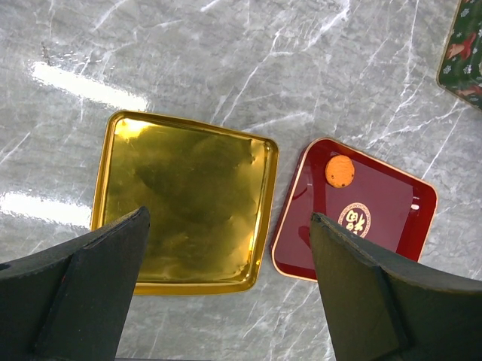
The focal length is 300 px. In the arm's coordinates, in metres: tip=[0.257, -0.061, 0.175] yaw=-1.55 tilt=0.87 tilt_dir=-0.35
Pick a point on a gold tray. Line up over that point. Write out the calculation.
Gold tray: pixel (203, 177)
Spot straight below the gripper: (172, 185)
Gap right in the image ~ 0.032 m
Gap up in the image ~ 0.008 m
Image right, in the arm's axes = (cos(yaw), sin(yaw)) = (cos(-1.55), sin(-1.55)) = (0.021, -1.000)
Image up, in the arm's axes = (-sin(yaw), cos(yaw)) = (1.000, 0.021)
Move = gap right * image right + gap up * image up = 0.032 * (0.021, -1.000) + 0.008 * (1.000, 0.021) = (0.009, -0.032) m
New position = tip + move = (0.257, -0.061) + (0.009, -0.032) = (0.266, -0.093) m
Distance to move = sqrt(0.009**2 + (-0.032)**2) = 0.033 m
Lined up before the move (within 0.02 m)? 0.033 >= 0.02, so no
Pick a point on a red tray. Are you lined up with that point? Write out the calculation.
Red tray: pixel (390, 204)
Spot straight below the gripper: (172, 185)
Gap right in the image ~ 0.298 m
Gap up in the image ~ -0.036 m
Image right, in the arm's axes = (cos(yaw), sin(yaw)) = (cos(-1.55), sin(-1.55)) = (0.021, -1.000)
Image up, in the arm's axes = (-sin(yaw), cos(yaw)) = (1.000, 0.021)
Move = gap right * image right + gap up * image up = 0.298 * (0.021, -1.000) + (-0.036) * (1.000, 0.021) = (-0.030, -0.299) m
New position = tip + move = (0.257, -0.061) + (-0.030, -0.299) = (0.227, -0.360) m
Distance to move = sqrt((-0.030)**2 + (-0.299)**2) = 0.301 m
Lined up (within 0.02 m)? 0.301 >= 0.02, so no
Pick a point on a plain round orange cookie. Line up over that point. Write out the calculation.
Plain round orange cookie: pixel (340, 168)
Spot straight below the gripper: (172, 185)
Gap right in the image ~ 0.203 m
Gap up in the image ~ 0.016 m
Image right, in the arm's axes = (cos(yaw), sin(yaw)) = (cos(-1.55), sin(-1.55)) = (0.021, -1.000)
Image up, in the arm's axes = (-sin(yaw), cos(yaw)) = (1.000, 0.021)
Move = gap right * image right + gap up * image up = 0.203 * (0.021, -1.000) + 0.016 * (1.000, 0.021) = (0.020, -0.203) m
New position = tip + move = (0.257, -0.061) + (0.020, -0.203) = (0.277, -0.264) m
Distance to move = sqrt(0.020**2 + (-0.203)**2) = 0.204 m
Lined up before the move (within 0.02 m)? 0.204 >= 0.02, so no
